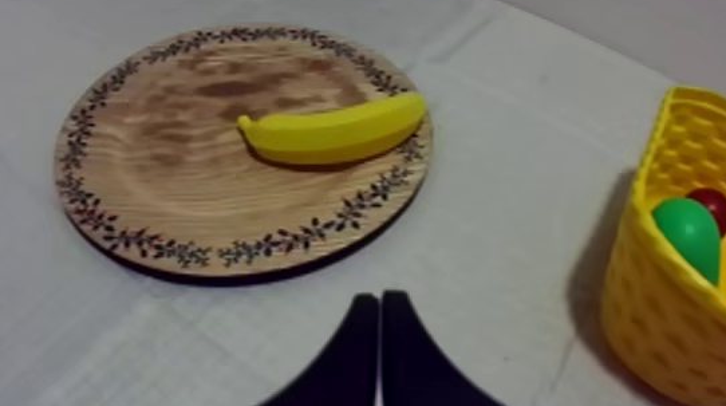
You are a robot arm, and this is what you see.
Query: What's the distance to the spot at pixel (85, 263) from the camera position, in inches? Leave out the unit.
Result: 11.9
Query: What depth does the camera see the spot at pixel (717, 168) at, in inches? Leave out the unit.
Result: 13.9
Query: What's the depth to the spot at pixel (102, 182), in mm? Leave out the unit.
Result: 342
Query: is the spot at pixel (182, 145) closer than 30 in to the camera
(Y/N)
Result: Y.
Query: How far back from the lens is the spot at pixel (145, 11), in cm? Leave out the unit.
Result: 52.1
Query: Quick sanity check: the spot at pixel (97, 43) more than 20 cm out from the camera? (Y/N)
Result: Y.
